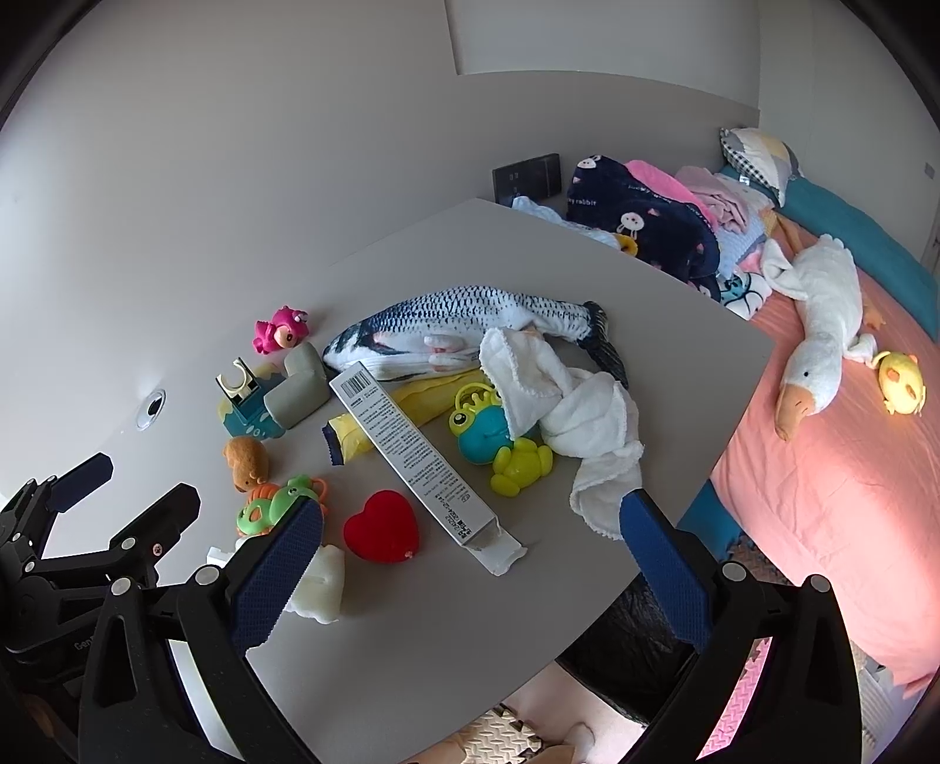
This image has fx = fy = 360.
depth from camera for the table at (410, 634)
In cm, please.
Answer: 18.0 cm.
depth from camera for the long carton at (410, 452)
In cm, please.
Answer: 21.4 cm.
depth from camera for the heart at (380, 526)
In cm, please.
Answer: 20.5 cm.
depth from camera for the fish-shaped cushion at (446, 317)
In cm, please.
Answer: 27.1 cm.
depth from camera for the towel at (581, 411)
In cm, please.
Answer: 21.1 cm.
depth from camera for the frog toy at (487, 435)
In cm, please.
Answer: 22.9 cm.
